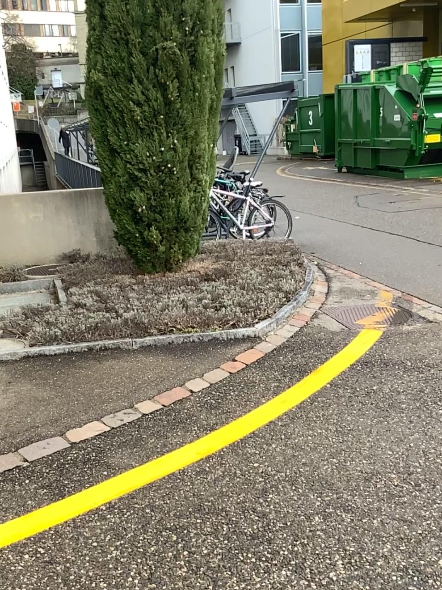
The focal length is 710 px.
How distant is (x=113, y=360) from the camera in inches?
188

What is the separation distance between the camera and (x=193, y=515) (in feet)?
9.55

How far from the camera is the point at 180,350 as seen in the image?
16.1 feet

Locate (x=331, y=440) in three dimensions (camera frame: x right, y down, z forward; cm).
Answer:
(55, 73, 355)

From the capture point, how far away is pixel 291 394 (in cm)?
415

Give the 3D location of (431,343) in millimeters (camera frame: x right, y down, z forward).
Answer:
(1466, 340, 4934)

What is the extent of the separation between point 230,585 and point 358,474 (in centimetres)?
97

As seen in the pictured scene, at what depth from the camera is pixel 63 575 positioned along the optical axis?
2520 millimetres

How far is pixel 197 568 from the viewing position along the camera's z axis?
254cm

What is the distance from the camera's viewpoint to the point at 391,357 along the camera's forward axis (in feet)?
15.4

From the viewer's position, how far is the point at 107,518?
291 cm

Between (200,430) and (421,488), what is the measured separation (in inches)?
46.8

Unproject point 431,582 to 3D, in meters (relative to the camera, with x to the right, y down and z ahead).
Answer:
(0.72, 0.98, 2.41)

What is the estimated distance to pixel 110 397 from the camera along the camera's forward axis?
13.7 ft
